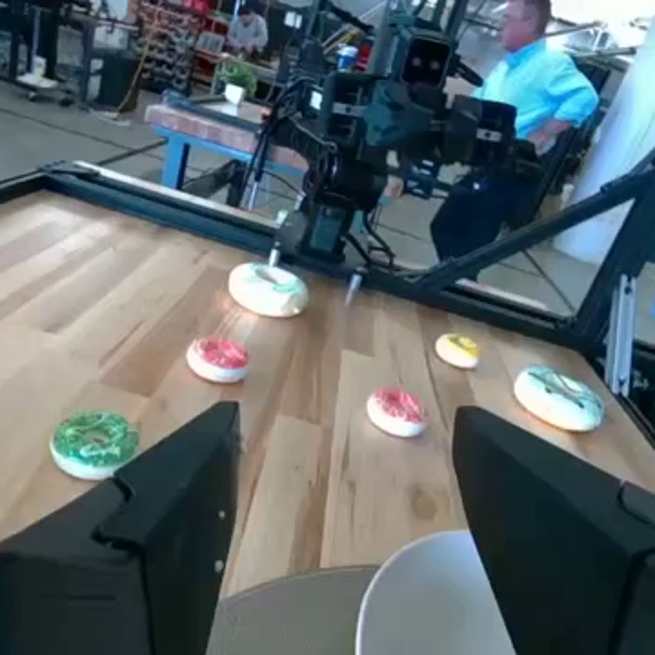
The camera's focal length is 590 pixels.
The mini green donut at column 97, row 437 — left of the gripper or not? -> yes
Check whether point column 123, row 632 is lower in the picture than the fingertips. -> yes
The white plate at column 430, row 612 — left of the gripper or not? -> no
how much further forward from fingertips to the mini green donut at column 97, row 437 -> 7.8 inches
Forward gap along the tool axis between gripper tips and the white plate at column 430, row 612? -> 4.1 inches
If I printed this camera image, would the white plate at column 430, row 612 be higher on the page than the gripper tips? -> no
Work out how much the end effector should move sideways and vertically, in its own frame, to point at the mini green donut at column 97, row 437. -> 5.1 inches left / 4.5 inches down
